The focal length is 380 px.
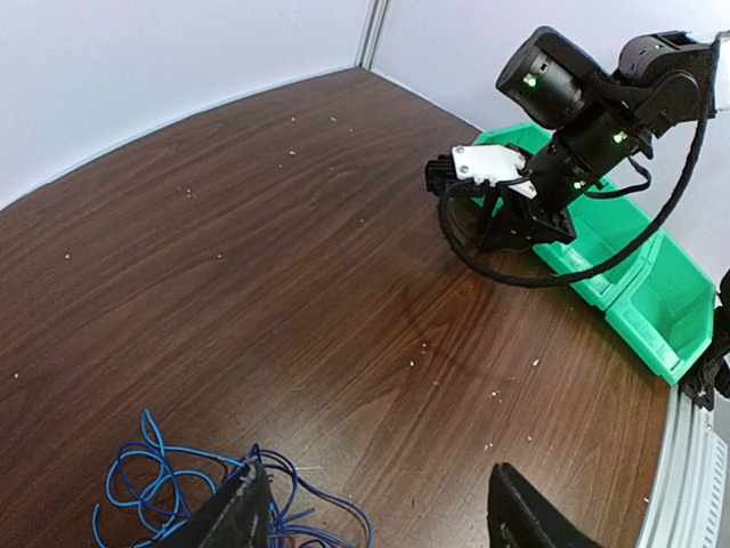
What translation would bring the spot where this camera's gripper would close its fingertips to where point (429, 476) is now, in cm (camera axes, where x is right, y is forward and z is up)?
(3.8, 15.6, -8.3)

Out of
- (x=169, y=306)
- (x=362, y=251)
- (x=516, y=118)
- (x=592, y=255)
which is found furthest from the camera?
(x=516, y=118)

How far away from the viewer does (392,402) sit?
280 millimetres

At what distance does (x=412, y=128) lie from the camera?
0.549 metres

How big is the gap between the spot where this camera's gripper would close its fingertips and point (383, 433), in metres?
0.178

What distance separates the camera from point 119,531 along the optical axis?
0.173 m

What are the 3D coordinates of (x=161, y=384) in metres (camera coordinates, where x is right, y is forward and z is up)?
(-0.154, 0.243, -0.072)

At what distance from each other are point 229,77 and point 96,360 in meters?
0.445

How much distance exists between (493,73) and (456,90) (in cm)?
8.3

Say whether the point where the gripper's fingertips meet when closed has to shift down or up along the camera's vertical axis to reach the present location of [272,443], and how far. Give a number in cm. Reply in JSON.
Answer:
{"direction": "down", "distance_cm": 5.4}

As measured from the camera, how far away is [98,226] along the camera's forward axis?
1.011ft

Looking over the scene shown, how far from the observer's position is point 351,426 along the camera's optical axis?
26.1cm

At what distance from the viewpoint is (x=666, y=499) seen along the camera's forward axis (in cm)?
26.5

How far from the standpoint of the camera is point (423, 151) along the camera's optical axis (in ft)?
1.682

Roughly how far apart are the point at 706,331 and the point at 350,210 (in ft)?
1.391

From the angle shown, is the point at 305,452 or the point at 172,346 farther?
the point at 172,346

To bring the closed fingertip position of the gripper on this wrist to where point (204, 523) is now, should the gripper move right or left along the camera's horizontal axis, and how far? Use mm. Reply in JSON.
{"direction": "left", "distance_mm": 35}

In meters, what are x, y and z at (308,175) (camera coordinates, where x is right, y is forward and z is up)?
(-0.075, 0.420, 0.125)

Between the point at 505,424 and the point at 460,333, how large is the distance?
0.293ft

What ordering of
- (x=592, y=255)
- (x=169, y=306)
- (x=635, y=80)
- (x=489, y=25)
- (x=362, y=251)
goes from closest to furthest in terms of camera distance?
(x=635, y=80) → (x=169, y=306) → (x=362, y=251) → (x=592, y=255) → (x=489, y=25)

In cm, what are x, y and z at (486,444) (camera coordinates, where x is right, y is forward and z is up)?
(8.7, 27.4, -12.4)

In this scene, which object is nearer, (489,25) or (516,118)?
(489,25)

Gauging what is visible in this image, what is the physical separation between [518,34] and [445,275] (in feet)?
1.527

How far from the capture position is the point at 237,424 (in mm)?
242

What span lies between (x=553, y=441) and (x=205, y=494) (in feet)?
0.898

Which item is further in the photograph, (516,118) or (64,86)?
(516,118)

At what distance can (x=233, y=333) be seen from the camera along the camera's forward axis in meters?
0.282
